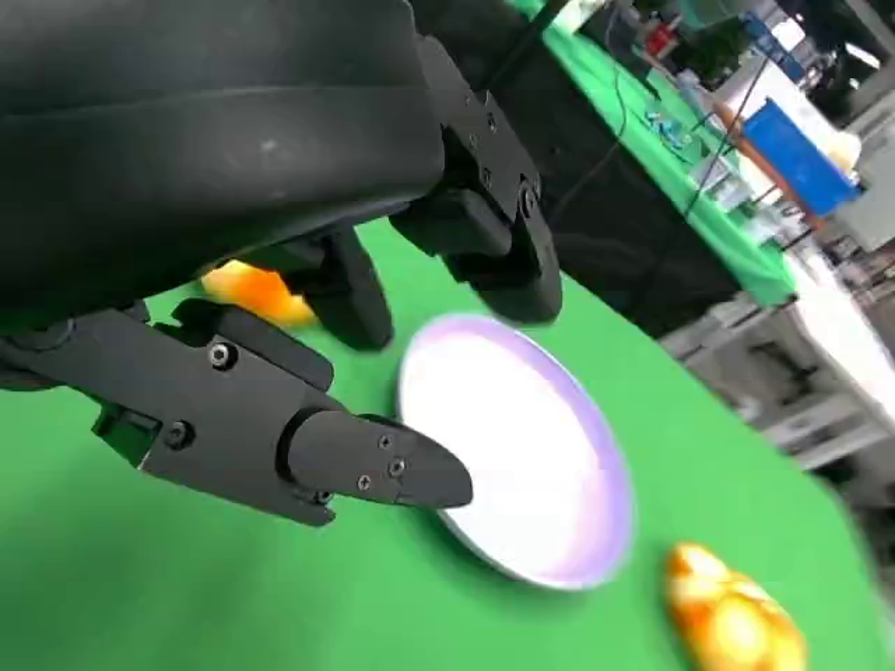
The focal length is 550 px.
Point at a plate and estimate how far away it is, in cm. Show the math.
Location: (518, 469)
Opposite edges: (463, 315), (572, 591)
Span in the image = √((572 - 463)² + (591 - 315)²) = 297 px
Physical span ≈ 19.1 cm
Distance from the camera = focal length · physical span / span in the image = 550 · 19.1 / 297 = 35.4 cm
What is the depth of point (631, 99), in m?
0.98
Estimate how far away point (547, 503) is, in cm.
36.5
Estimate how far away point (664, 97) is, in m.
1.20
